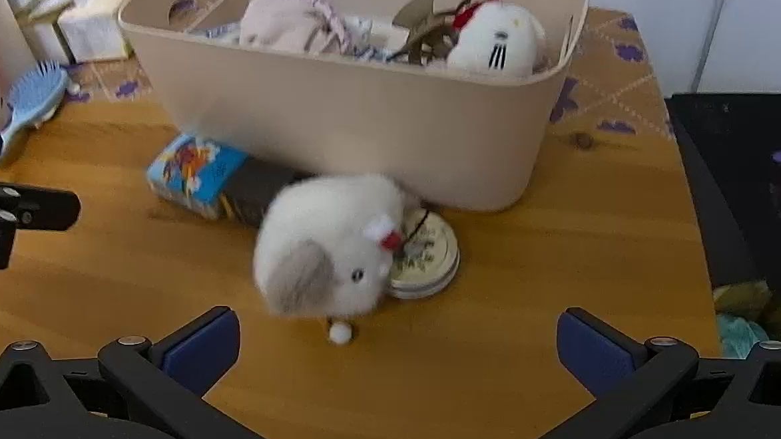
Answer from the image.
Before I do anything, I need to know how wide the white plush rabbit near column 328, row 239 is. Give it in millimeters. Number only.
72
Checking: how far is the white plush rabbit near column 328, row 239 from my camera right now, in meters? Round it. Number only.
0.23
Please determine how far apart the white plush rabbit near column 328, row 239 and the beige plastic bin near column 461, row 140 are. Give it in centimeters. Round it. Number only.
8
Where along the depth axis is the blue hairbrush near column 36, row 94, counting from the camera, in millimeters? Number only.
390
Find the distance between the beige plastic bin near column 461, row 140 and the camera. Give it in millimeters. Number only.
250
